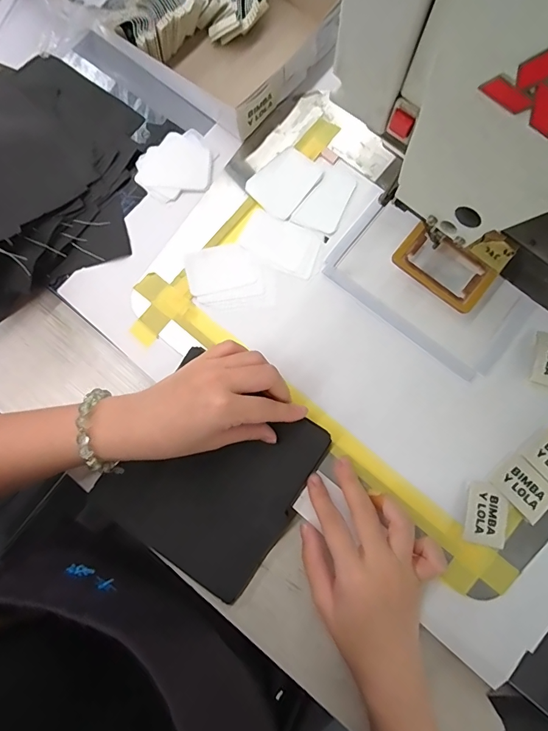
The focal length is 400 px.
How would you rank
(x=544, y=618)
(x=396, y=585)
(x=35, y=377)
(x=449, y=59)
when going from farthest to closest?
(x=35, y=377) → (x=544, y=618) → (x=396, y=585) → (x=449, y=59)

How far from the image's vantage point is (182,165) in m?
0.386

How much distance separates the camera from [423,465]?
1.128 feet

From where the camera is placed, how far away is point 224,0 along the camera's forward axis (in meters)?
0.392

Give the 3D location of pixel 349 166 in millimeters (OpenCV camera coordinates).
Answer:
(73, -191, 387)

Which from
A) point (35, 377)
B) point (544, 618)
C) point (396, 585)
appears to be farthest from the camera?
point (35, 377)

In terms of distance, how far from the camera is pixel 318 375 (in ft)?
1.164

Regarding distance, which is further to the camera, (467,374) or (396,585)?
(467,374)

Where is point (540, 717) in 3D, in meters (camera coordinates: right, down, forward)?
(0.213, 0.281, 0.322)

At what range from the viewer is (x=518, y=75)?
6.62 inches

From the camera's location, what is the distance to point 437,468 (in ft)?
1.125

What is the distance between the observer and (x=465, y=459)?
0.344 metres

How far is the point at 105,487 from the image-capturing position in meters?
0.352

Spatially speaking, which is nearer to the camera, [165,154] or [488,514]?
[488,514]

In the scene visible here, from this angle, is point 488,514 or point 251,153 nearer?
point 488,514

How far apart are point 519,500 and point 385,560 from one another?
134mm

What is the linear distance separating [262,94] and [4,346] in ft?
1.097

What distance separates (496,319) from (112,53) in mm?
486

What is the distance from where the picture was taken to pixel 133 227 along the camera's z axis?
0.381 meters

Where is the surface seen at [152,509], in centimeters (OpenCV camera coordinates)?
(-10.3, 12.2, 34.2)

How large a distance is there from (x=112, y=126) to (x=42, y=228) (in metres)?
0.124

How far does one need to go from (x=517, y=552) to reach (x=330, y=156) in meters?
0.385

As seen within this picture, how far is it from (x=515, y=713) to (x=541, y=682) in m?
0.035
